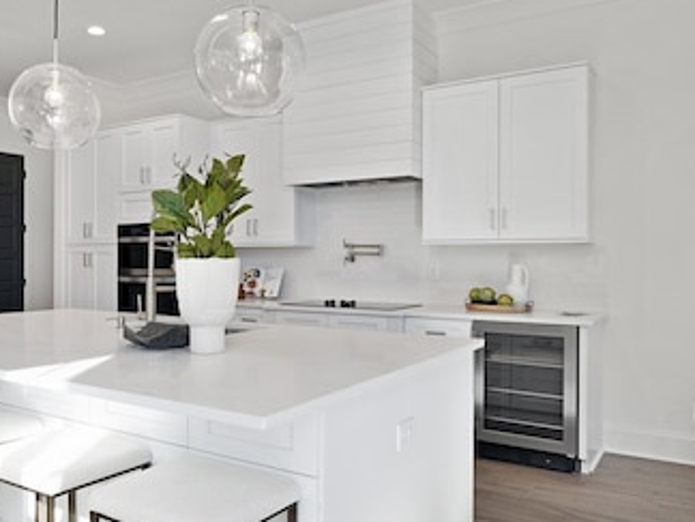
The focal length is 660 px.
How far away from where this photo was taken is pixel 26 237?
256 inches

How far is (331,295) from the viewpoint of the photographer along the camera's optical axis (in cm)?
523

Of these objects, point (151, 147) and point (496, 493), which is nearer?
point (496, 493)

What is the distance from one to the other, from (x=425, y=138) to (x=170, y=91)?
2861 millimetres

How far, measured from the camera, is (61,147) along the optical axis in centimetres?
293

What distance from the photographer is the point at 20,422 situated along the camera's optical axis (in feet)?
7.32

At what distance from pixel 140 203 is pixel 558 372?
3.66m

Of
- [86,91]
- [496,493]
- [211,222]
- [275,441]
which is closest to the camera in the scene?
[275,441]

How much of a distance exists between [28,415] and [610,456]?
3393mm

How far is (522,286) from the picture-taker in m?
4.34

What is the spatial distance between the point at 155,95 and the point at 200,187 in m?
4.53

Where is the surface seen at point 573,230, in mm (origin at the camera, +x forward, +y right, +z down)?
(4117, 1351, -183)

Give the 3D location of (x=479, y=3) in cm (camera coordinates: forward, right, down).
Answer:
(453, 87, -174)

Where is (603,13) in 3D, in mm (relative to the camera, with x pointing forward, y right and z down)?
(4283, 1591, -1550)

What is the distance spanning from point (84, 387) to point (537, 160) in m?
3.27

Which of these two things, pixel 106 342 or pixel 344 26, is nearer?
pixel 106 342

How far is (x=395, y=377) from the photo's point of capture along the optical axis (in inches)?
76.7

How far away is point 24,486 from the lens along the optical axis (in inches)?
69.1

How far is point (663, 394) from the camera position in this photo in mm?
4143

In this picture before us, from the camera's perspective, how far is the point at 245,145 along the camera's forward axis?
5332 millimetres

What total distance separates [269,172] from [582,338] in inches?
103

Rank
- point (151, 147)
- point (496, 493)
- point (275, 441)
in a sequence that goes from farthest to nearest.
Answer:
1. point (151, 147)
2. point (496, 493)
3. point (275, 441)

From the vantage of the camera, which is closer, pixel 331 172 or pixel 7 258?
pixel 331 172
